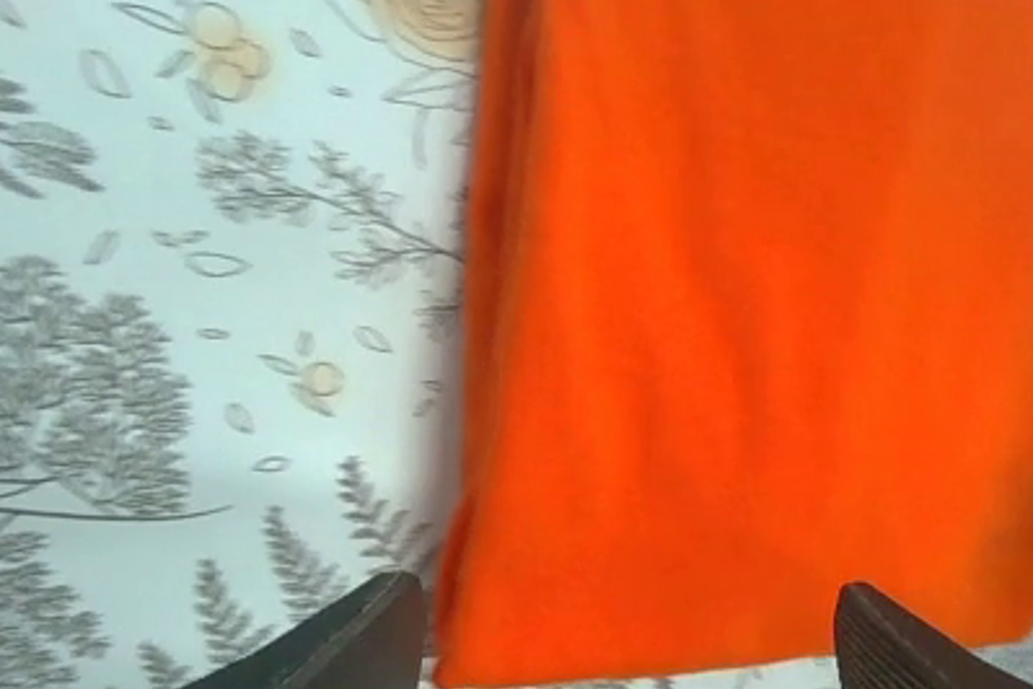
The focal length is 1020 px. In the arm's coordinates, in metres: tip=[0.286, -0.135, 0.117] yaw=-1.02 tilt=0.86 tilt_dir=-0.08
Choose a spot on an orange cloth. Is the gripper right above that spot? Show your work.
Orange cloth: at (832, 146)
Going straight down, the gripper lands at: (375, 479)
Gap right in the image ≈ 0.104 m
Gap up in the image ≈ 0.076 m
Image right, in the arm's axes = (cos(yaw), sin(yaw)) = (cos(-1.02), sin(-1.02)) = (0.523, -0.852)
Image up, in the arm's axes = (-sin(yaw), cos(yaw)) = (0.852, 0.523)
Move = gap right × image right + gap up × image up = 0.104 × (0.523, -0.852) + 0.076 × (0.852, 0.523) = (0.119, -0.049) m
Goal = tip + move = (0.286, -0.135) + (0.119, -0.049) = (0.405, -0.184) m
Length of the move = √(0.119² + (-0.049)²) = 0.129 m
Lined up (within 0.02 m)? 0.129 ≥ 0.02, so no
